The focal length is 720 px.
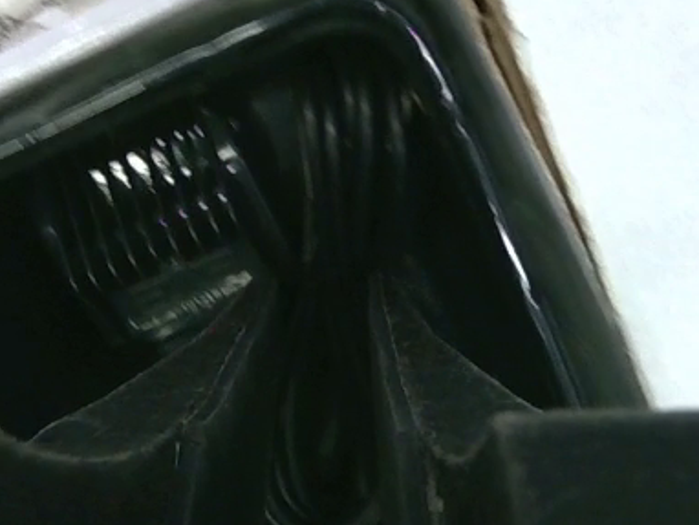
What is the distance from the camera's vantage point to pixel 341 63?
0.127m

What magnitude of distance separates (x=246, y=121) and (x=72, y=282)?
52mm

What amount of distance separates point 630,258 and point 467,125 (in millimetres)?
35

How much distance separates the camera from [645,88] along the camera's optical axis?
10.2 cm

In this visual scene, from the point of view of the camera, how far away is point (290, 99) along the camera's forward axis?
0.440 feet

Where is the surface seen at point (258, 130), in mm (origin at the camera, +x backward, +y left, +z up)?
(-140, 18, 26)

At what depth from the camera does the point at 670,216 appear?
109 mm

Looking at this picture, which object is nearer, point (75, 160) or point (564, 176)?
point (564, 176)

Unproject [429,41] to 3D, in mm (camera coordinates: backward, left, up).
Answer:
(-115, -13, 36)

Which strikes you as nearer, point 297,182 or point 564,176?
point 564,176

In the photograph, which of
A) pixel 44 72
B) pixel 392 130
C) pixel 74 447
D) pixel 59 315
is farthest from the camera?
pixel 59 315

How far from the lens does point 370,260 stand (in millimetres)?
142

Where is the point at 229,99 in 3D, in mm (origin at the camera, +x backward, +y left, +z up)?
(-137, 23, 32)

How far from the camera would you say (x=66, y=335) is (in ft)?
0.500

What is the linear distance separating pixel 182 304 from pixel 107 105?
0.053m

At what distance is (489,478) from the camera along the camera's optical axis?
1.66 inches

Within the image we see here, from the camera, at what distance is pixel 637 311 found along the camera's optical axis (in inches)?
4.55

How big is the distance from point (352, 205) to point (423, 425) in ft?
0.218

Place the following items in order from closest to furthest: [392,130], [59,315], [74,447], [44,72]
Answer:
1. [74,447]
2. [44,72]
3. [392,130]
4. [59,315]

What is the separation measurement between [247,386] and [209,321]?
57 millimetres

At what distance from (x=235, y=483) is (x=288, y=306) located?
5.4 centimetres

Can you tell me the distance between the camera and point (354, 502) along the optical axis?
15.1 cm

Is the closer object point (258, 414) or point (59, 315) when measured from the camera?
point (258, 414)
